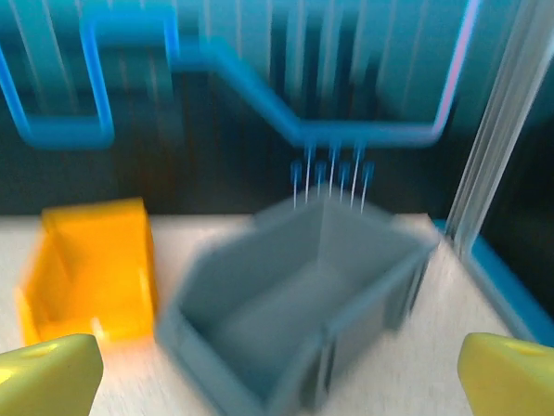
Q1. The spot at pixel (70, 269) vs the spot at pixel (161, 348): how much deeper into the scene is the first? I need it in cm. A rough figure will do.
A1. ~12 centimetres

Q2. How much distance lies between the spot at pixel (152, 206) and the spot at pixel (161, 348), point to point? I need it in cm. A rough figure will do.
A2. ~28 centimetres

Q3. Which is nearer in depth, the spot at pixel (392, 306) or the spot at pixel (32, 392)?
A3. The spot at pixel (32, 392)

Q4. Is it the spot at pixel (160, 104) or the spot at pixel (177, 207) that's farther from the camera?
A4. The spot at pixel (177, 207)

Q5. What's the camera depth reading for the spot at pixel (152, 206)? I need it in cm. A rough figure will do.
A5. ~57 centimetres

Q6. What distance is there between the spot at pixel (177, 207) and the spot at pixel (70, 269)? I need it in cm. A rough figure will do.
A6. ~18 centimetres

